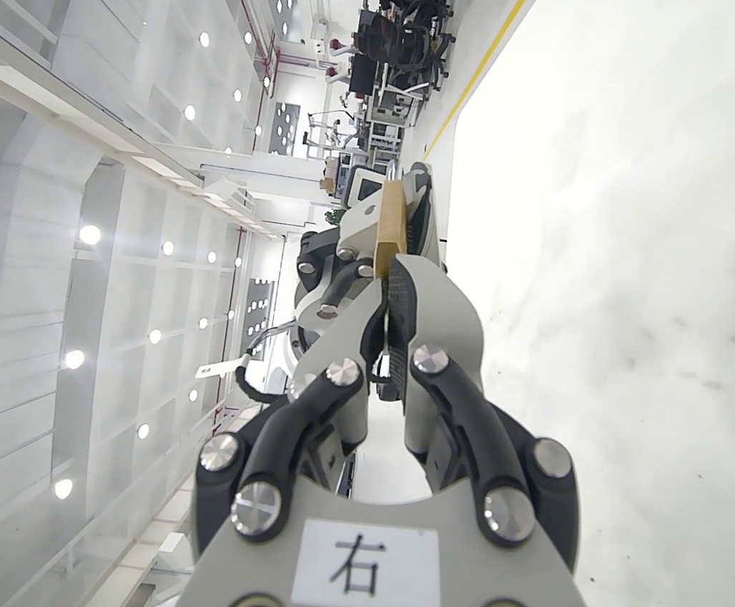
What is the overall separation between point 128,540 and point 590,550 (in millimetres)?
6477

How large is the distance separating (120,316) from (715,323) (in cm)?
523.6

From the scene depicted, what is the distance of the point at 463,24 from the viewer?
327.5 cm

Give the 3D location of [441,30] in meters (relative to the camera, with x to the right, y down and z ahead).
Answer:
(0.968, -3.495, 4.020)

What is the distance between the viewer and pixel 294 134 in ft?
20.738

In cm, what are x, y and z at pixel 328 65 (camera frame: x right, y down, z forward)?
(-68.6, -439.9, 591.0)

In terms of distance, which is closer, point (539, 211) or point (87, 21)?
point (539, 211)

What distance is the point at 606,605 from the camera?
0.206 meters

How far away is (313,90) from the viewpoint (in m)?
6.171

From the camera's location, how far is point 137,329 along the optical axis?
461.9 cm

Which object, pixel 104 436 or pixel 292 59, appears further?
pixel 292 59

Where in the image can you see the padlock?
(389,222)

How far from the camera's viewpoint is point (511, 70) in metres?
0.385

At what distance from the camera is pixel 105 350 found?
4.091 meters

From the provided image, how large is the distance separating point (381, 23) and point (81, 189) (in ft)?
12.548

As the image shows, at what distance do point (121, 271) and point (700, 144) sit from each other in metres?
5.101

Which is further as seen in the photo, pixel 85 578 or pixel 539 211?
pixel 85 578

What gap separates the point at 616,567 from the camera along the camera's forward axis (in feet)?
0.663
